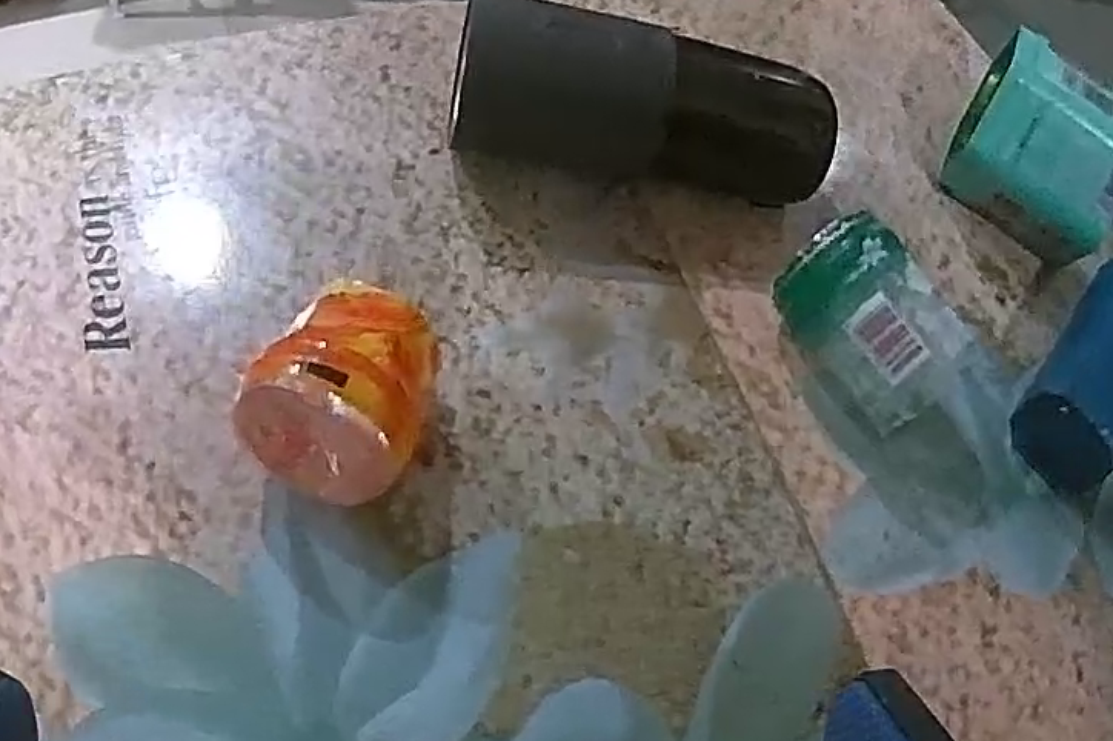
1. Turn this picture through a full turn: is the orange jar then on the right or left of it?
left
2. On a mirror-reversed display of this view, which side of the orange jar would the green lid show up on, left or right?
left
3. Always grabbing the rightmost remaining item in view, which of the green lid or the blue cup gets picked second?
the green lid
4. I want a half-size crop that includes the blue cup. Which half do I discard, left or right?
left
